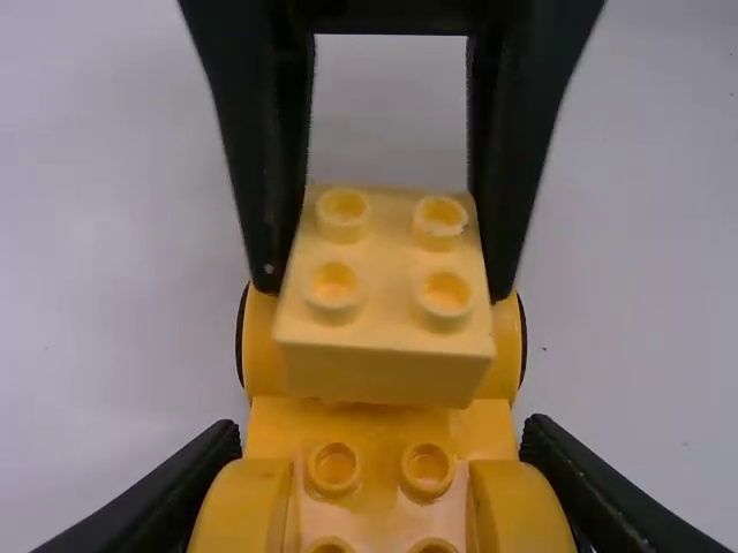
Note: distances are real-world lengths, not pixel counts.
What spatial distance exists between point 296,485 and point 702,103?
0.24m

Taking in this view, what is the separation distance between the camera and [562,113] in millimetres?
195

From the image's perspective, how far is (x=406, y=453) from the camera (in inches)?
3.16

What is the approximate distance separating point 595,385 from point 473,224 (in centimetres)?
6.2

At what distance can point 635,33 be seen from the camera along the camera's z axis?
0.25 meters

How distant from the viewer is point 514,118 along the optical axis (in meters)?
0.07

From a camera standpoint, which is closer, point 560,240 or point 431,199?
point 431,199

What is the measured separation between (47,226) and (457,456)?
0.14m

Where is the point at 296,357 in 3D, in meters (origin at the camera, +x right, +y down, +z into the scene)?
(-0.013, 0.012, 0.070)

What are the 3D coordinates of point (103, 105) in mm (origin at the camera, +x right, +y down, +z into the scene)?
(-115, -73, 186)

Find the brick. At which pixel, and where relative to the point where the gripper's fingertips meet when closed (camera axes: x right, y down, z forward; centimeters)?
(388, 311), offset (0.1, -3.0, -2.3)

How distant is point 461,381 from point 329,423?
1.19 inches

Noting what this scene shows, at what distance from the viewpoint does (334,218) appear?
0.08 m

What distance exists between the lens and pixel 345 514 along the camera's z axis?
79 millimetres

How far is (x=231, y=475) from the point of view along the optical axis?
0.07m

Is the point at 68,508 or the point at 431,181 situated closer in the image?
the point at 68,508

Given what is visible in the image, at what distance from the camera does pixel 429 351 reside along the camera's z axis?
0.07 meters

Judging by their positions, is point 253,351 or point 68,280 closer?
point 253,351
